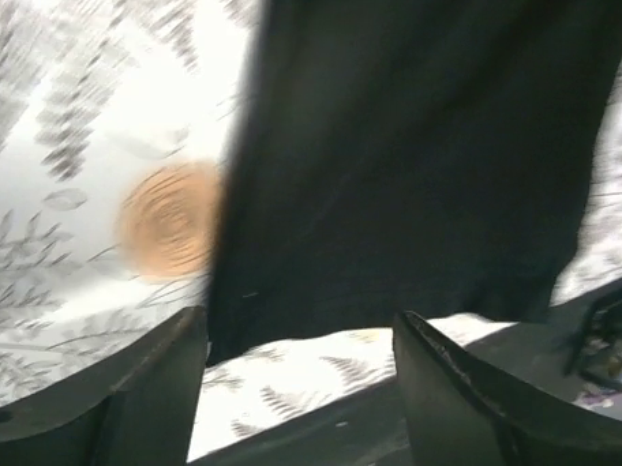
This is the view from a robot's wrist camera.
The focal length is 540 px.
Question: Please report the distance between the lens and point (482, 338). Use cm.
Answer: 31.6 centimeters

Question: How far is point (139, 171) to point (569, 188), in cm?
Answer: 21.1 centimeters

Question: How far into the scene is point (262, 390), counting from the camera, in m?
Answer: 0.227 meters

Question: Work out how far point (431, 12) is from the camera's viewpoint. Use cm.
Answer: 18.1 centimeters

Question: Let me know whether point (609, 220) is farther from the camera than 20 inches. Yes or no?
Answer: No

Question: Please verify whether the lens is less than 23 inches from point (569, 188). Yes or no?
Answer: Yes

